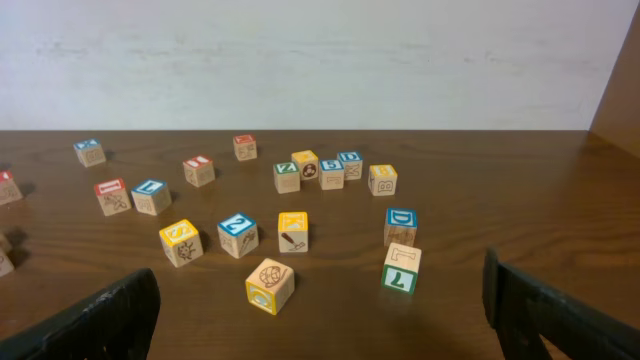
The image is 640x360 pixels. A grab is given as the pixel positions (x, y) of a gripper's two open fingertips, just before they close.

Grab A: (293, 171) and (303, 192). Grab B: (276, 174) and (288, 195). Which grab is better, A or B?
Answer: B

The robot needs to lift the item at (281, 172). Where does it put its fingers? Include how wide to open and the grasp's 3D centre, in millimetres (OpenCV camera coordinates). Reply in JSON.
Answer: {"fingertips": [[264, 177], [303, 195]], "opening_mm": 71, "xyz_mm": [-46, 10, 439]}

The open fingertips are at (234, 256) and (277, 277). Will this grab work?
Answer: No

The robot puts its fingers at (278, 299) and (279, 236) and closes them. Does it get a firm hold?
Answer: No

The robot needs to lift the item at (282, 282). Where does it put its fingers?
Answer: [[229, 285], [316, 300]]

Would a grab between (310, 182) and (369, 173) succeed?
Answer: Yes

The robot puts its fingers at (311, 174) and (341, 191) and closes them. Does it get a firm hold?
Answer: No

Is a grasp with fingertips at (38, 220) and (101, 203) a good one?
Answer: No

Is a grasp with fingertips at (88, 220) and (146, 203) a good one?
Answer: No

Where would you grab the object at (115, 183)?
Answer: [[91, 210], [138, 197]]

